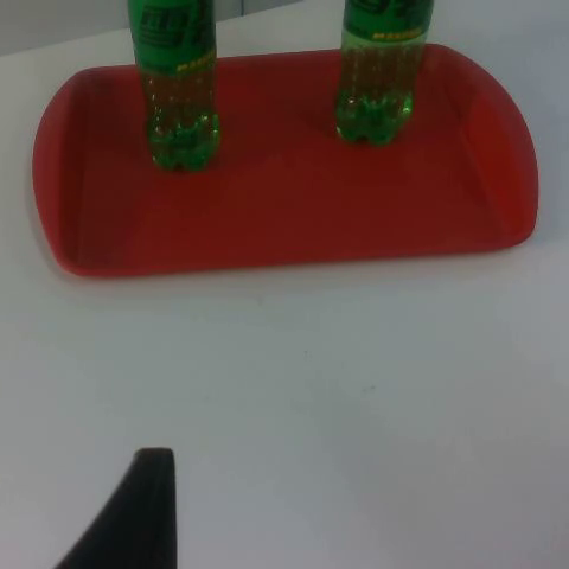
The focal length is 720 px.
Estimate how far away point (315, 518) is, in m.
0.404
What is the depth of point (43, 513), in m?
0.412
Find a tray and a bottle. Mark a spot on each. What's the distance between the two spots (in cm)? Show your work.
Tray: pixel (288, 195), depth ≈ 56.5 cm
Bottle: pixel (172, 30), depth ≈ 49.1 cm
Gap across the image ≈ 13.3 cm
Depth gap = 56.5 - 49.1 = 7.4 cm
Total distance = √(gap across the image² + depth gap²) = √(13.3² + 7.4²) = 15.2 cm
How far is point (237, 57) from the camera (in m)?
0.673
